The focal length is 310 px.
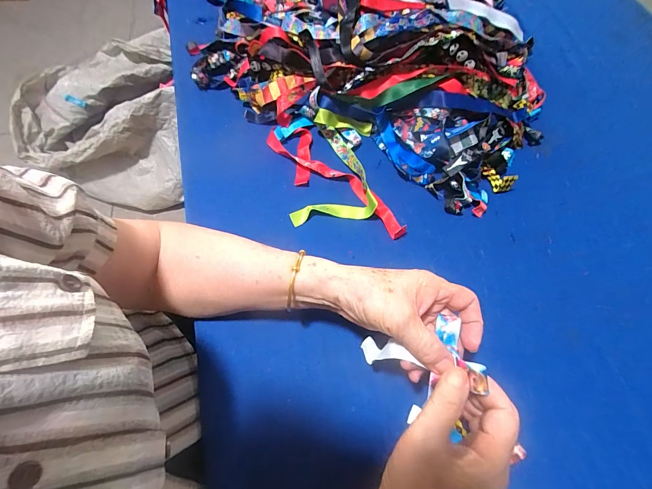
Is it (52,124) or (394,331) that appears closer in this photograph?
(394,331)

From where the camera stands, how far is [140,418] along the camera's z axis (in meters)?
0.207

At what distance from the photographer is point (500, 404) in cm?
24.4

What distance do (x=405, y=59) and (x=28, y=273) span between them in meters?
0.462

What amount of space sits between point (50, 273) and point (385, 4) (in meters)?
0.537

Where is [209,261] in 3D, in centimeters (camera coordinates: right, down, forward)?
(-11.8, 1.7, 31.9)

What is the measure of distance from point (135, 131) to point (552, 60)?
120.0cm

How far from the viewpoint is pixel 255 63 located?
0.469 metres

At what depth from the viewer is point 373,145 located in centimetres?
48.9

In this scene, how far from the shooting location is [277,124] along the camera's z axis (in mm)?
484

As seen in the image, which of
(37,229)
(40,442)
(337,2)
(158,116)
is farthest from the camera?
(158,116)

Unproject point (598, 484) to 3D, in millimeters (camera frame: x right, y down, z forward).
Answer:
(279, 245, 322)

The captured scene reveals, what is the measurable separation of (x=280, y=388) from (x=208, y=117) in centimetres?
41.2

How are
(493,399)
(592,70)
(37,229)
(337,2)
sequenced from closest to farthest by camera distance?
(37,229) → (493,399) → (337,2) → (592,70)

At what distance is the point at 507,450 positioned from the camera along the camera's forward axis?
8.89 inches

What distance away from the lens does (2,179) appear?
19.7 centimetres

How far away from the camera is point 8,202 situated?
0.650 ft

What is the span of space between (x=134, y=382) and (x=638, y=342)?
0.537 m

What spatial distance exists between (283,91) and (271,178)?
0.131 m

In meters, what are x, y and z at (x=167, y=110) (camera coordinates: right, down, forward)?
(-0.533, -0.450, 1.057)

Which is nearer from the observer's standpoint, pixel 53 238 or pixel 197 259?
pixel 53 238

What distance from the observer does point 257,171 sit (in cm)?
45.7

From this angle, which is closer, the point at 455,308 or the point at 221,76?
the point at 455,308
